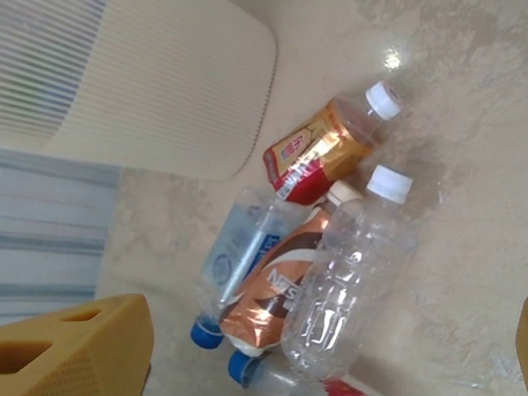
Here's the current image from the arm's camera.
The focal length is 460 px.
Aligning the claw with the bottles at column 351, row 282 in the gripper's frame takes 1cm to the right and 16cm down.
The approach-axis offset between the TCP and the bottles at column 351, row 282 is 18cm.
